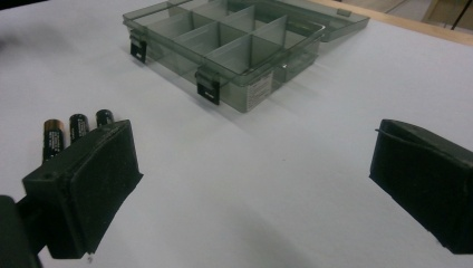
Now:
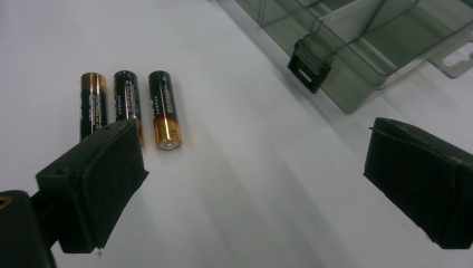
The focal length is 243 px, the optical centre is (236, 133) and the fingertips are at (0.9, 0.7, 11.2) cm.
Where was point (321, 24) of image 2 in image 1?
[206, 59]
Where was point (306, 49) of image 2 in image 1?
[201, 76]
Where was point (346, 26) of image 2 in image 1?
[230, 60]
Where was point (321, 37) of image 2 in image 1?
[209, 67]
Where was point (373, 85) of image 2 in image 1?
[242, 84]
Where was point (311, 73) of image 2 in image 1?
[210, 90]
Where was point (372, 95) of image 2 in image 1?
[247, 92]
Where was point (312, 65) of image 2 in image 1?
[207, 84]
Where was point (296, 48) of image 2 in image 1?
[196, 78]
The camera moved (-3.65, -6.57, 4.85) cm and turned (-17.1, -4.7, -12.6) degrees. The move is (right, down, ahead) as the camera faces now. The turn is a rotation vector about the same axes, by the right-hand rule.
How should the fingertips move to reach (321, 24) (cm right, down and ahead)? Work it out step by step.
In image 1: (206, 59)
Lens distortion: small
Corrected for the turn = (206, 59) rotated by (17.1, 4.7, 12.6) degrees = (251, -34)
Disparity in x = 251 - 321 = -70 px
Pixels from centre = 251 - 236 = 15 px
Depth = (focal length * move right - pixels from centre * move ahead) / disparity = (243 * (-3.65) - 15 * 4.85) / (-70) = (-886.95 - 72.75) / (-70) = -959.7 / (-70) = 13.7 cm
Right of the camera = (x - centre x) * depth / focal length = (321 - 236) * 13.7 / 243 = 4.8 cm
Down from the camera = (y - centre y) * depth / focal length = (24 - 133) * 13.7 / 243 = -6.1 cm
From the fingertips = (right, down, depth) - fingertips = (4.8, -6.1, 13.7) - (0.9, 0.7, 11.2) = (3.9, -6.8, 2.5) cm
If I closed now, would that point be between the fingertips? no
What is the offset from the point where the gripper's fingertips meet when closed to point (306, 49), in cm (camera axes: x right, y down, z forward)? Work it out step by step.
In image 1: (201, 76)
Lens distortion: small
Corrected for the turn = (201, 76) rotated by (17.1, 4.7, 12.6) degrees = (241, -13)
Disparity in x = 241 - 306 = -65 px
Pixels from centre = 241 - 236 = 5 px
Depth = (focal length * move right - pixels from centre * move ahead) / disparity = (243 * (-3.65) - 5 * 4.85) / (-65) = (-886.95 - 24.25) / (-65) = -911.2 / (-65) = 14.0 cm
Right of the camera = (x - centre x) * depth / focal length = (306 - 236) * 14.0 / 243 = 4.0 cm
Down from the camera = (y - centre y) * depth / focal length = (49 - 133) * 14.0 / 243 = -4.8 cm
From the fingertips = (right, down, depth) - fingertips = (4.0, -4.8, 14.0) - (0.9, 0.7, 11.2) = (3.1, -5.5, 2.8) cm
If I closed now, would that point be between the fingertips? no
